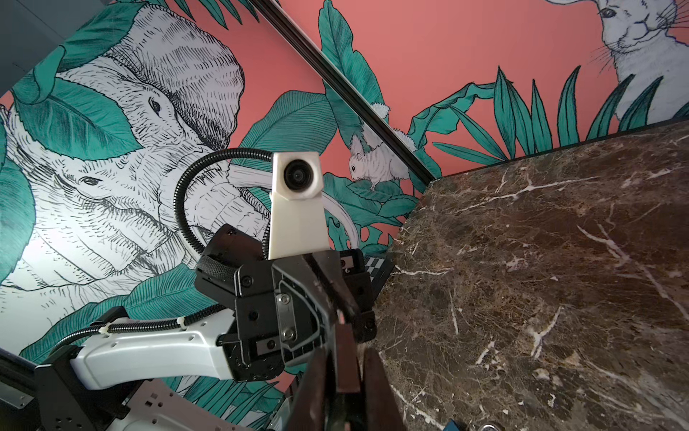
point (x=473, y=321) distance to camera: 15.3 in
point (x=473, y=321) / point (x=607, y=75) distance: 16.2 in
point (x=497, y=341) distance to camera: 13.5 in
